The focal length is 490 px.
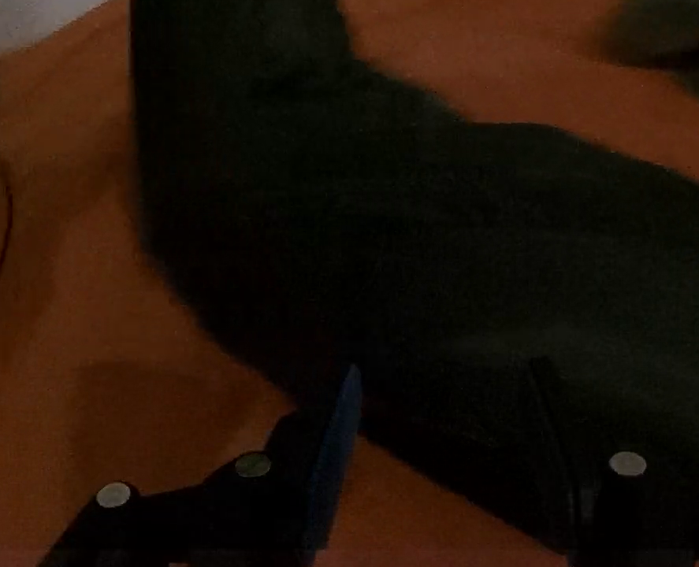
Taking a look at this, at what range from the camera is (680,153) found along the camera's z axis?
1.075 feet

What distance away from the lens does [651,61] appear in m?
0.374

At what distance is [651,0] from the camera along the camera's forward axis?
337 mm

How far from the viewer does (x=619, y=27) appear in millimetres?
375

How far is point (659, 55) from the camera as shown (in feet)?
1.195

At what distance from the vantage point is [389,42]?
0.458m

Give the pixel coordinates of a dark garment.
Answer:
(458, 248)
